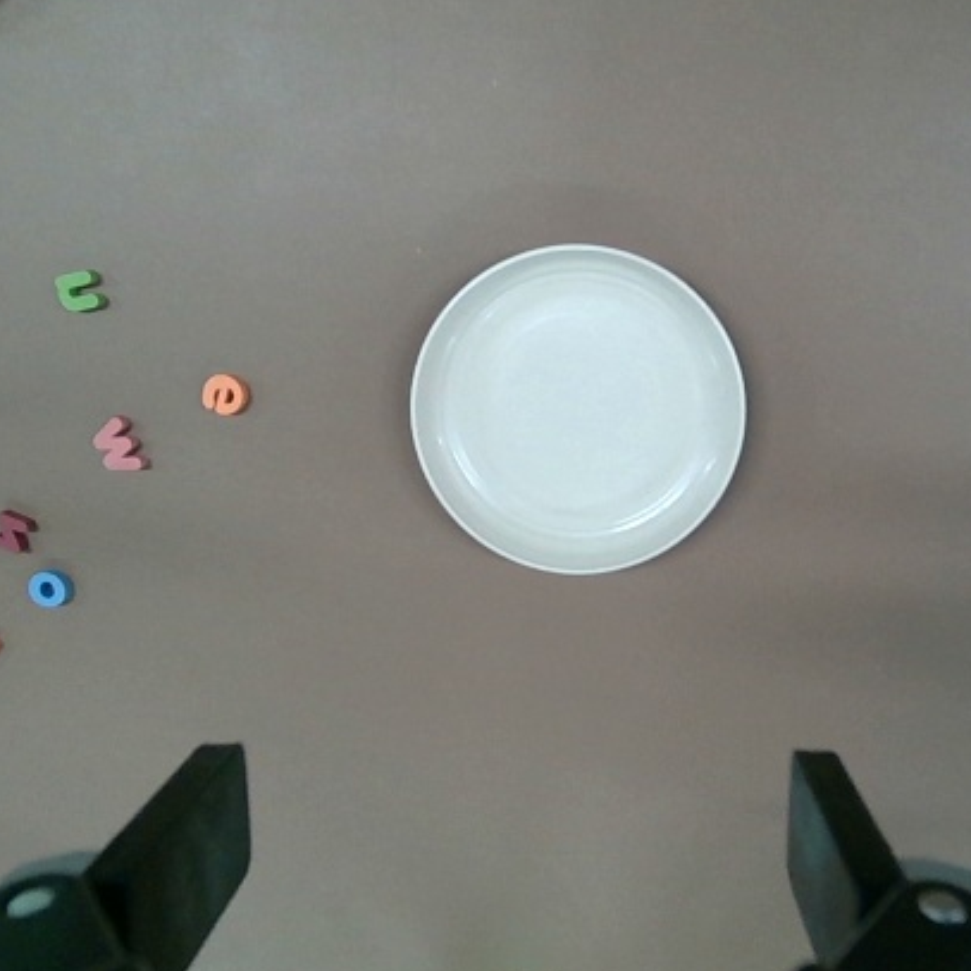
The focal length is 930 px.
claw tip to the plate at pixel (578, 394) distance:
40.9 cm
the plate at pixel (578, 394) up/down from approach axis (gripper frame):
up: 3.8 cm
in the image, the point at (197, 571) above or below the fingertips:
above
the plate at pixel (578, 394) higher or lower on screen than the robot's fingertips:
higher
